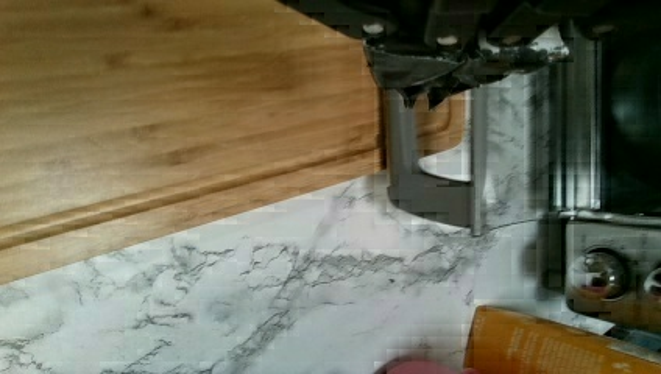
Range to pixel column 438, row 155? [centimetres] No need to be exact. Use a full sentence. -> Pixel column 438, row 155 lies at roughly 37 centimetres from the camera.
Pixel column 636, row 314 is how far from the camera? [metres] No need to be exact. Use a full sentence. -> The range from the camera to pixel column 636, row 314 is 0.35 metres.
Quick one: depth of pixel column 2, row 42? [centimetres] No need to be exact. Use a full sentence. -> In this image, the depth of pixel column 2, row 42 is roughly 21 centimetres.
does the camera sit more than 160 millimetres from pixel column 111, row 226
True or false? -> True.
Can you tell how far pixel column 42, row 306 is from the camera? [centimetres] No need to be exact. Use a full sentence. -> Looking through the camera, pixel column 42, row 306 is about 23 centimetres away.
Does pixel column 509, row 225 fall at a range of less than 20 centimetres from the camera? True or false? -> False.
